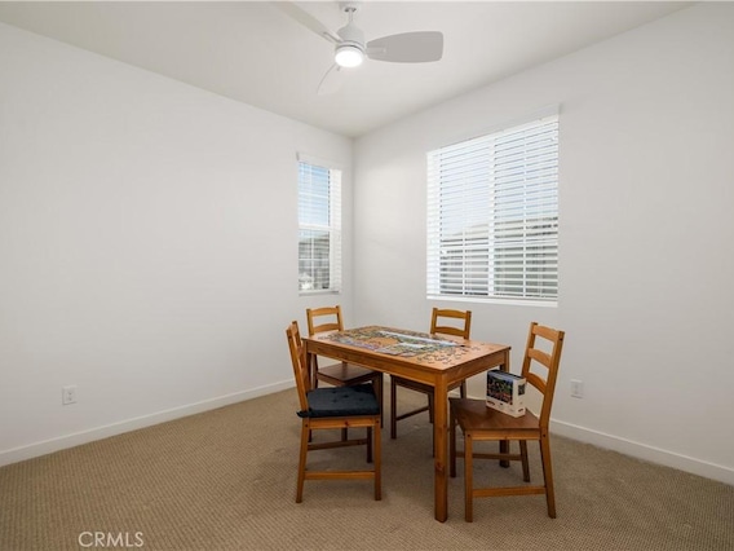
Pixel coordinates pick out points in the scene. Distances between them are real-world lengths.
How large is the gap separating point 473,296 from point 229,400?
233 centimetres

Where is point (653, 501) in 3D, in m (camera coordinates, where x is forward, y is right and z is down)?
(1.89, 1.45, 1.14)

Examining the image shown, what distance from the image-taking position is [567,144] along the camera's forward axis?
2646 mm

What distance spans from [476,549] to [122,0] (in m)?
3.29

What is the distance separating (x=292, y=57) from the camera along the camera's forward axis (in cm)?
267

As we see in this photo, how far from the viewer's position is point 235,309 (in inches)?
133

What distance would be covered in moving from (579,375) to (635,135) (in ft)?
5.29

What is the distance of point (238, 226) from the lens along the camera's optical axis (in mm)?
3405

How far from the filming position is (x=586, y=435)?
2.56m

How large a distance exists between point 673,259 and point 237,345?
330 cm

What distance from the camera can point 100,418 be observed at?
2.65 metres

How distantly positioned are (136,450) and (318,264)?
7.61 ft

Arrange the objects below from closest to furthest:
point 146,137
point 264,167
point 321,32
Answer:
point 321,32
point 146,137
point 264,167

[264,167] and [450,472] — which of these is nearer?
[450,472]

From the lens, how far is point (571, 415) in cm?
264

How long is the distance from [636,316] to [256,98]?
3.38 metres

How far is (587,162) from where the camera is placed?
8.39 ft

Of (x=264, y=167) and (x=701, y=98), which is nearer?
(x=701, y=98)

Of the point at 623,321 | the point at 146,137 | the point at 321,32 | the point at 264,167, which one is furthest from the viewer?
the point at 264,167

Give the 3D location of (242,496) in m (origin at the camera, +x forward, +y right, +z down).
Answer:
(1.97, -0.65, 1.15)

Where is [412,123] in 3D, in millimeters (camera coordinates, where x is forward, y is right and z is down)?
(3704, 453, -1496)

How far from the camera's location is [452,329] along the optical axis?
2.82 meters

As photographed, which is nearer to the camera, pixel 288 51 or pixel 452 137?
pixel 288 51
